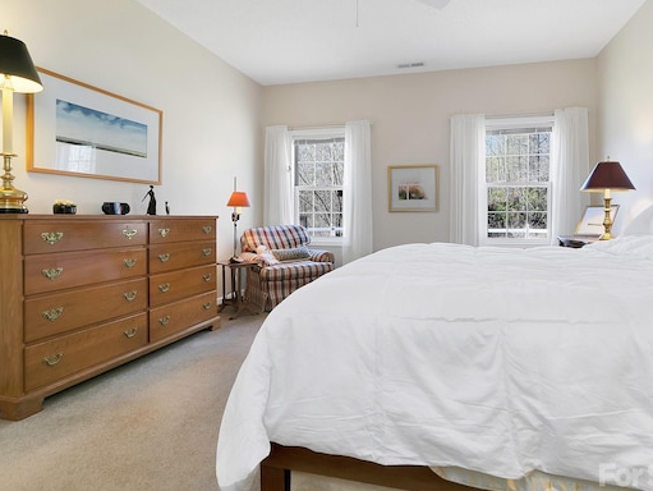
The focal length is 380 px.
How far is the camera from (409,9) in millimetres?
3303

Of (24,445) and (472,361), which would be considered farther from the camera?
(24,445)

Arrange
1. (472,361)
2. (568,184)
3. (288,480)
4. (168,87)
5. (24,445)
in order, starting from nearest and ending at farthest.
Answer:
(472,361) → (288,480) → (24,445) → (168,87) → (568,184)

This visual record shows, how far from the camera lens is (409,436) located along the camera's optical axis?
1045mm

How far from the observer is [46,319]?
2.06 m

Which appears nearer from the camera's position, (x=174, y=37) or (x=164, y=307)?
(x=164, y=307)

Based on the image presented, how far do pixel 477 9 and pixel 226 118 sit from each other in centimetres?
290

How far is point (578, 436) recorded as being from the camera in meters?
0.94

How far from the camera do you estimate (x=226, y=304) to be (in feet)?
14.6

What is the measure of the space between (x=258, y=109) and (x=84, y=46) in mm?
2733

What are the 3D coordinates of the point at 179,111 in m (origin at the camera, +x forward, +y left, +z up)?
(3.81, 1.48, 1.35)

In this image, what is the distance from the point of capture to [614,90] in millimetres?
3916

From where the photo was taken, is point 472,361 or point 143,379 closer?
point 472,361

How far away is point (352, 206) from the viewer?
16.7 feet

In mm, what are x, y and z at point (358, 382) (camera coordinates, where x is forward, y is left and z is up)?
(1083, -88, -378)

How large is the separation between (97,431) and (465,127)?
182 inches

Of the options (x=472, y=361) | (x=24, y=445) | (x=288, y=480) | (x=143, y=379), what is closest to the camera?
(x=472, y=361)

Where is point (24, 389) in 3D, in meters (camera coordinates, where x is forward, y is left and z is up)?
(1.97, 1.53, -0.73)

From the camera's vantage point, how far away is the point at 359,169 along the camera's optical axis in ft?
16.5

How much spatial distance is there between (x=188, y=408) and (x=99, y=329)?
0.80 m

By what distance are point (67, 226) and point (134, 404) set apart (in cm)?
106

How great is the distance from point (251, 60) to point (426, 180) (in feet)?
8.55

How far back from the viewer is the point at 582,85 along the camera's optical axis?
4.40 m
